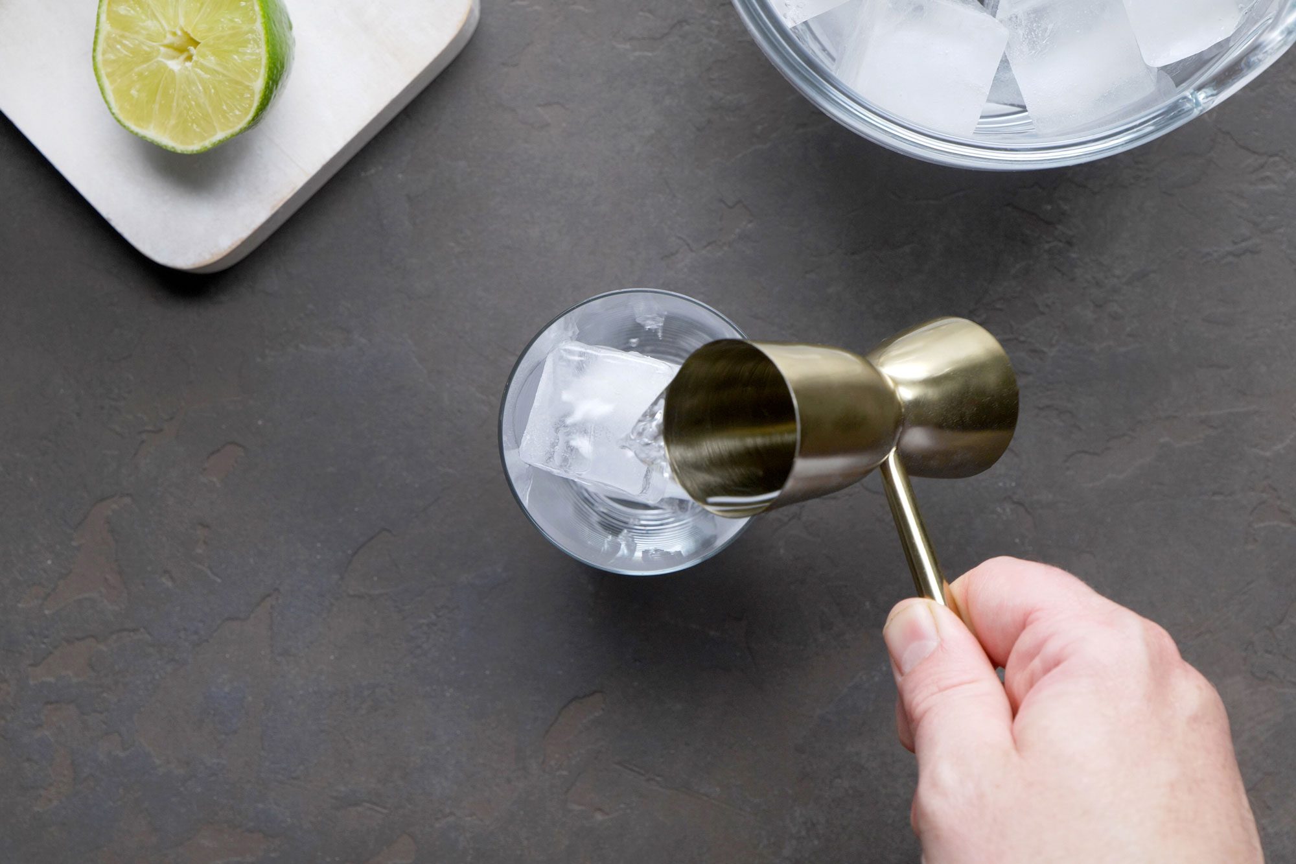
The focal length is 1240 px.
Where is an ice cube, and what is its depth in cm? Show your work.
Pixel: (595, 418)
Edge pixels: (582, 344), (606, 490)
Size in pixels = sqrt((606 - 582)^2 + (490 - 344)^2) = 148 px
Real size: about 4.6 cm
Distance from the camera = focal length * real size / size in pixels = 1240 * 4.6 / 148 = 38.5 cm
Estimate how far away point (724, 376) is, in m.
0.323
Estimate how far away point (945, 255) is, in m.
0.439
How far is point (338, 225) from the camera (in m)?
0.438
